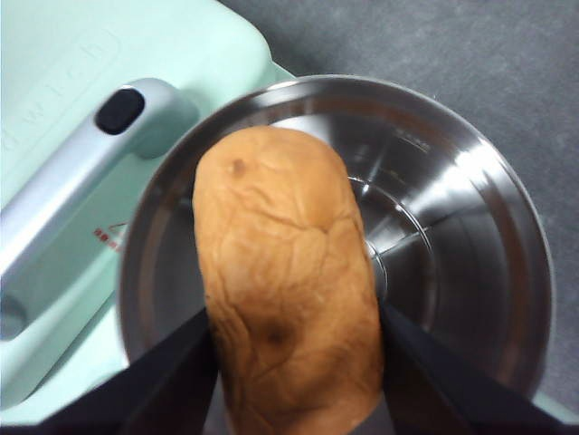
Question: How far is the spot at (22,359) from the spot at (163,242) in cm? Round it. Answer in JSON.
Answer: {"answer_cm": 11}

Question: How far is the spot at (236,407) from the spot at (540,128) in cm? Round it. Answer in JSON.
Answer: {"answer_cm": 30}

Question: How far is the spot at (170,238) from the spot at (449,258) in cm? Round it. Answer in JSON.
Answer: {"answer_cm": 12}

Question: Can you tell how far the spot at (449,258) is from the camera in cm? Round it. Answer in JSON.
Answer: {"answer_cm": 17}

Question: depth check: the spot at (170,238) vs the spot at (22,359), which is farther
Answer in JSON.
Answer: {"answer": "spot at (22,359)"}

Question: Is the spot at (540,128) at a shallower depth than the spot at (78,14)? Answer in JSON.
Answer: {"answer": false}

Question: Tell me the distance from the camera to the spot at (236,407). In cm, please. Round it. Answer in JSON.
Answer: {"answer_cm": 9}

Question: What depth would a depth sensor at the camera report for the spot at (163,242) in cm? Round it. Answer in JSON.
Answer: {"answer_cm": 16}

